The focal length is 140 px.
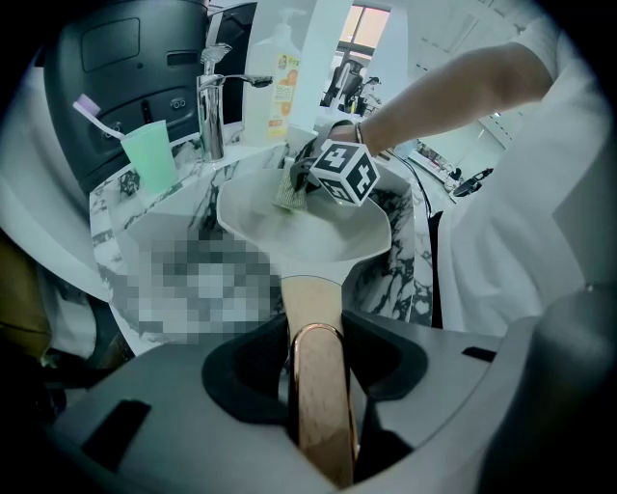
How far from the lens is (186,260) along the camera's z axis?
0.24 metres

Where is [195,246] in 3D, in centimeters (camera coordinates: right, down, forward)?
(-23.3, 0.6, 25.1)

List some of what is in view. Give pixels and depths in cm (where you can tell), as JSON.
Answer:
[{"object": "worktop", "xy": [405, 280], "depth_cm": 13.7}, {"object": "soap bottle", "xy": [279, 67]}, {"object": "green cup", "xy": [152, 159]}]

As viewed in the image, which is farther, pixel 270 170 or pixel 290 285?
pixel 270 170

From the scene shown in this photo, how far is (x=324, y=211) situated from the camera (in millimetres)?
367

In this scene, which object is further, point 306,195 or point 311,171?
point 306,195

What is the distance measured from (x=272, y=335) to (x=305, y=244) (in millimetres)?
250

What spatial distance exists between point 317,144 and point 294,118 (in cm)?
34.1

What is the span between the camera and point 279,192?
13.36 inches

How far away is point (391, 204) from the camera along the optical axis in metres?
0.32

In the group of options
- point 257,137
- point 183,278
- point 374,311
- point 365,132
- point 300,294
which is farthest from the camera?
point 257,137

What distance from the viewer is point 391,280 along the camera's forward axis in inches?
6.44

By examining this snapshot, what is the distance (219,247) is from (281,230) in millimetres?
139

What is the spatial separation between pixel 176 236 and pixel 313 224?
0.29m

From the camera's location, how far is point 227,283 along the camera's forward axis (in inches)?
9.32

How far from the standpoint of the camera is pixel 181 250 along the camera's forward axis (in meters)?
0.22

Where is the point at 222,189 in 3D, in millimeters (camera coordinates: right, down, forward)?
(-148, -91, 215)

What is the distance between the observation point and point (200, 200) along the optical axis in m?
0.21
